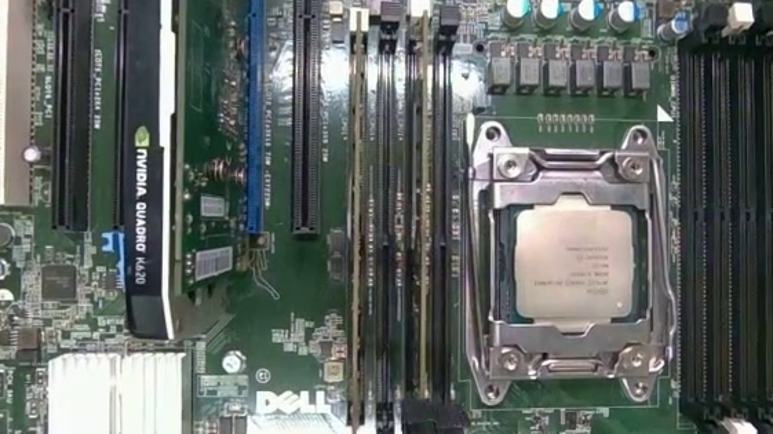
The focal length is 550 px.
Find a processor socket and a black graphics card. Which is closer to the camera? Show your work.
Processor socket: pixel (572, 266), depth ≈ 19.5 cm
Black graphics card: pixel (146, 175), depth ≈ 12.6 cm
Depths: 12.6 < 19.5
Answer: black graphics card
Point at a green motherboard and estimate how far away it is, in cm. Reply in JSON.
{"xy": [296, 404], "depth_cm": 19.5}
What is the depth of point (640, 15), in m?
0.206
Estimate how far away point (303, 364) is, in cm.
19.6
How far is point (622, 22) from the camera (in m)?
0.200
